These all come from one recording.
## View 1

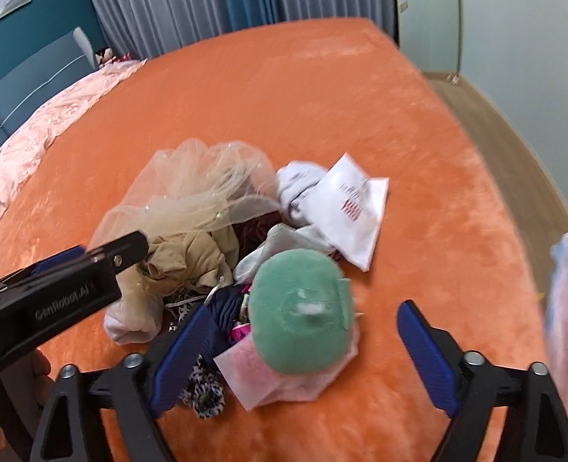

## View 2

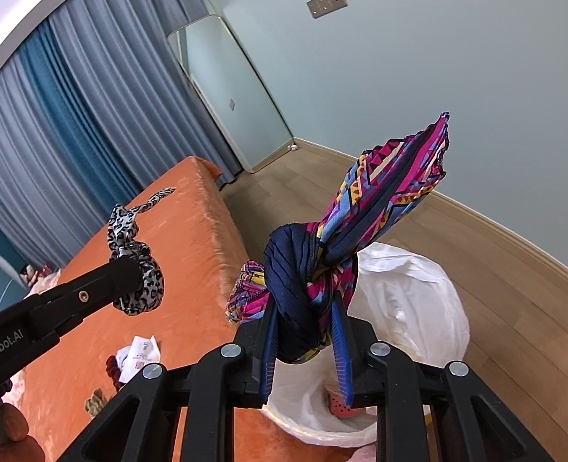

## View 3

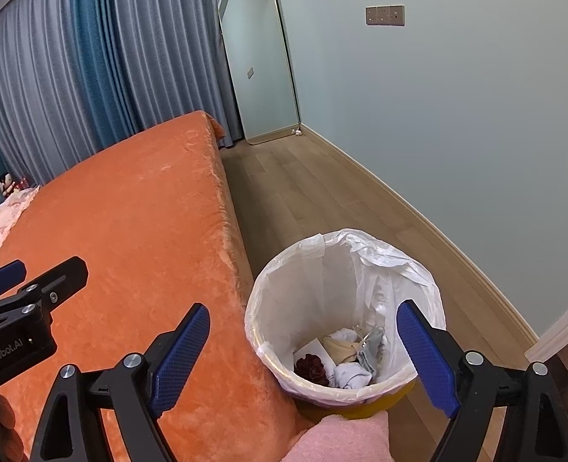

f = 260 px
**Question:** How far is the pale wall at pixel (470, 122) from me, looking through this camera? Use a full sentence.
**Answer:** The camera is separated from the pale wall at pixel (470, 122) by 636 millimetres.

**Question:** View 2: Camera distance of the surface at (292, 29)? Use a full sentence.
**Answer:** The camera is separated from the surface at (292, 29) by 1060 millimetres.

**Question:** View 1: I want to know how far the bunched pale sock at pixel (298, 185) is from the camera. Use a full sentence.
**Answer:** From where the picture was taken, the bunched pale sock at pixel (298, 185) is about 220 millimetres away.

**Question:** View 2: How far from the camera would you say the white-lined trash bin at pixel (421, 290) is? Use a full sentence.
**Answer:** The camera is separated from the white-lined trash bin at pixel (421, 290) by 280 millimetres.

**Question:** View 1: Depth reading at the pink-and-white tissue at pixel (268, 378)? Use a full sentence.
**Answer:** The range from the camera to the pink-and-white tissue at pixel (268, 378) is 138 millimetres.

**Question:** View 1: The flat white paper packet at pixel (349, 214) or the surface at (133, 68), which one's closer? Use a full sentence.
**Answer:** Checking the surface at (133, 68) against the flat white paper packet at pixel (349, 214), the one with less depth is the flat white paper packet at pixel (349, 214).

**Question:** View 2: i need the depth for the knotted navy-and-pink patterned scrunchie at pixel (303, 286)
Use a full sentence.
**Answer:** The range from the camera to the knotted navy-and-pink patterned scrunchie at pixel (303, 286) is 110 millimetres.

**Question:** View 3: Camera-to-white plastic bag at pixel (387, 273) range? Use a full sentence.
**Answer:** The camera is separated from the white plastic bag at pixel (387, 273) by 379 millimetres.

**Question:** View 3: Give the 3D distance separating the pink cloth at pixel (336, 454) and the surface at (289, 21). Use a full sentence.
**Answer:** Between the pink cloth at pixel (336, 454) and the surface at (289, 21), the distance is 2295 millimetres.

